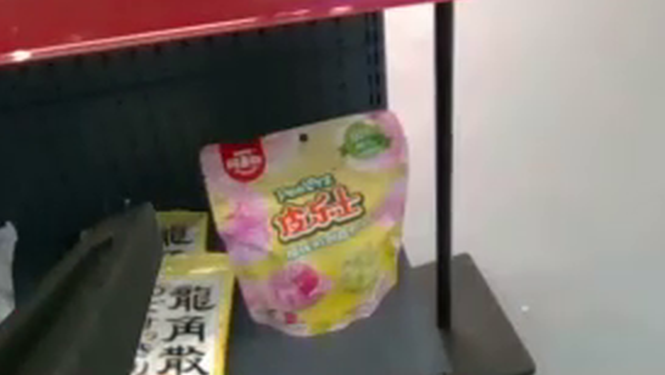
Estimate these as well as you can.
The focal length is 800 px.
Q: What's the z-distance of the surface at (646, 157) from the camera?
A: Depth: 1737 mm.
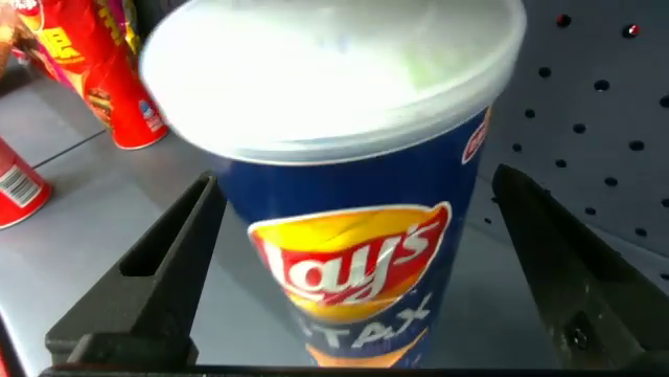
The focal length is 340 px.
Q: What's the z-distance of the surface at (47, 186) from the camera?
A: Depth: 347 mm.
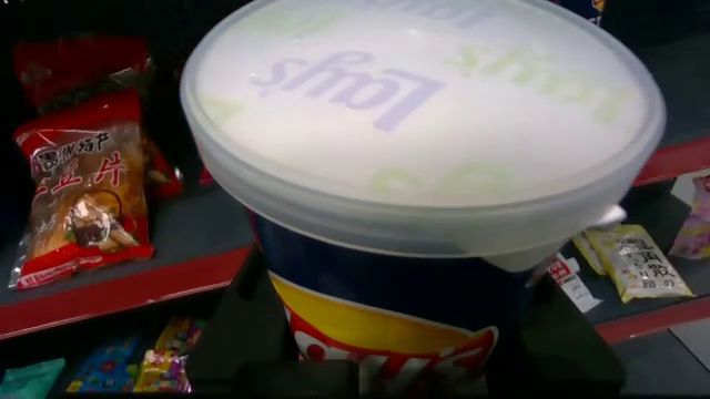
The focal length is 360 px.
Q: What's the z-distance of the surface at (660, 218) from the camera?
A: Depth: 852 mm.
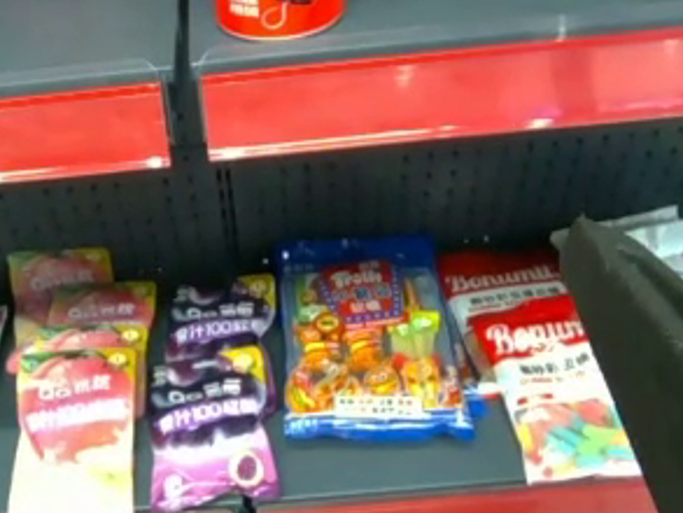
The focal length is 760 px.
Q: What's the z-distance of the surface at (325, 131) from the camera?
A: Depth: 357 mm.
